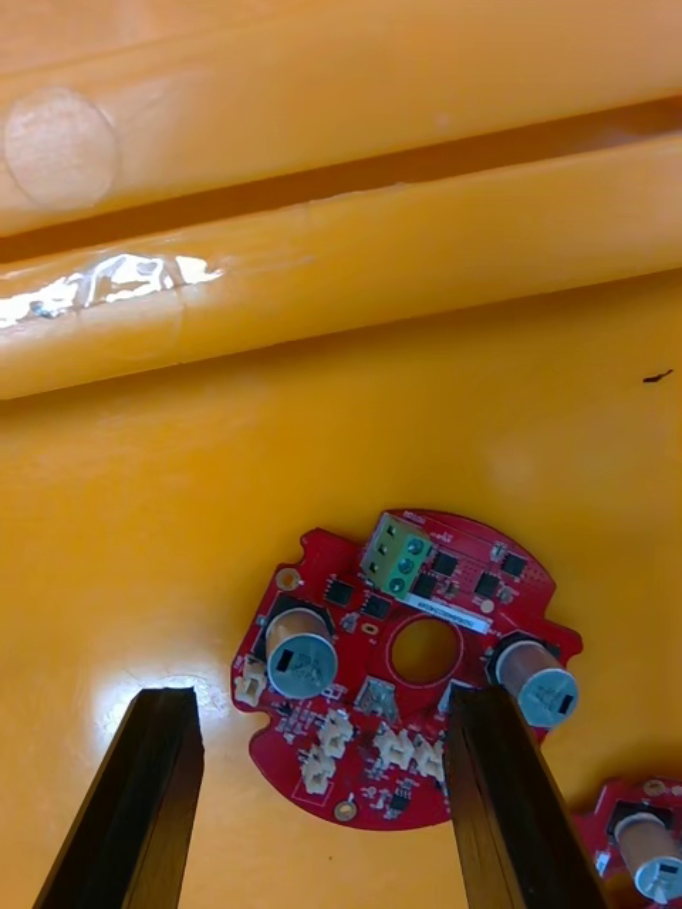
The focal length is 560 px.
Operator: How wide must the gripper open to fit around the silver cylinder at pixel <299, 655>?
Robot: 16 millimeters
Operator: If I'm looking through this camera, how far away is the red circuit board at pixel <361, 645>?
Robot: 145 millimeters
Operator: What is the true 3D distance from the red circuit board at pixel <361, 645> to the silver cylinder at pixel <299, 655>?
Robot: 25 millimeters
